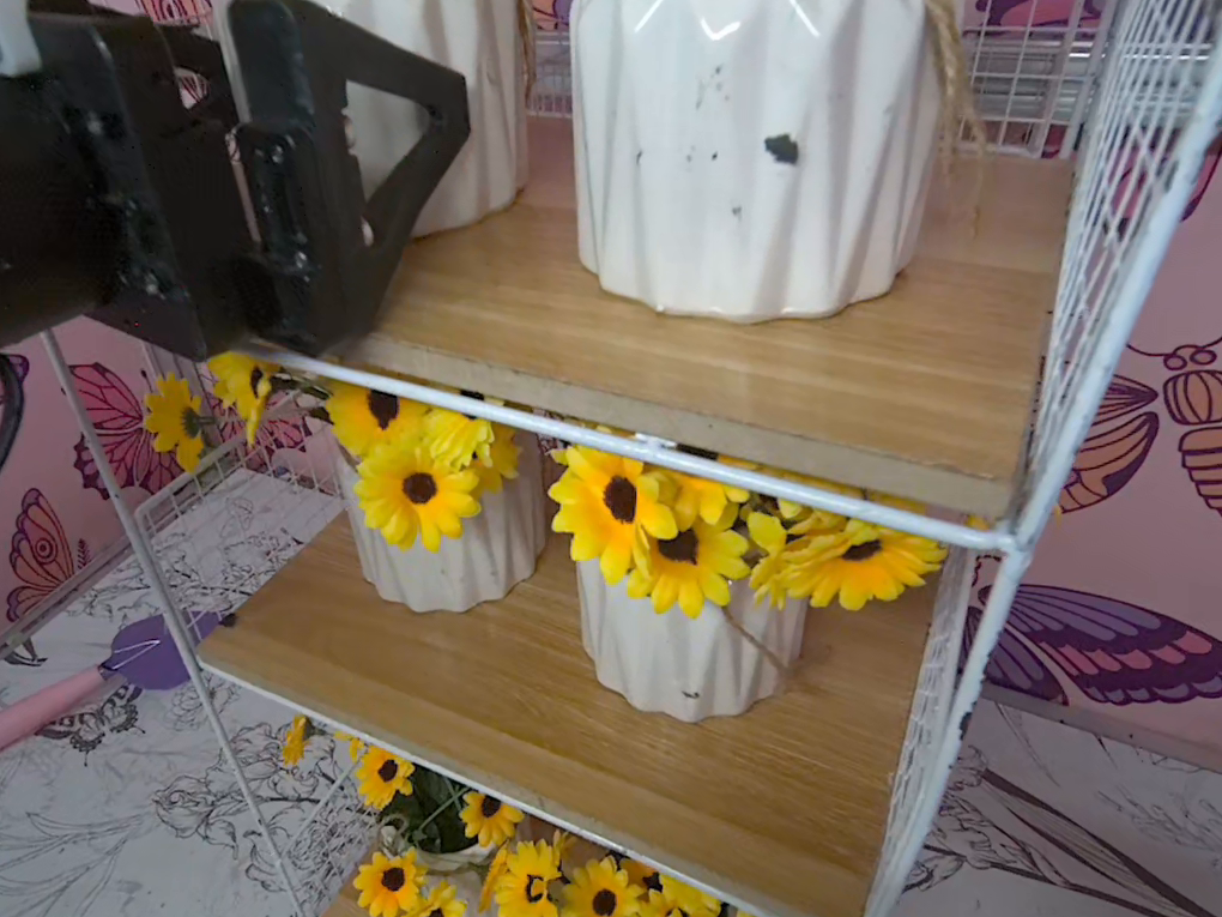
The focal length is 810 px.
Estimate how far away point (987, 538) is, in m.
0.15
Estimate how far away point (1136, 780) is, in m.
0.56
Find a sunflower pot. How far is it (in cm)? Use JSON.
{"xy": [755, 90], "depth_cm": 16.6}
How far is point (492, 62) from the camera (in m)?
0.23
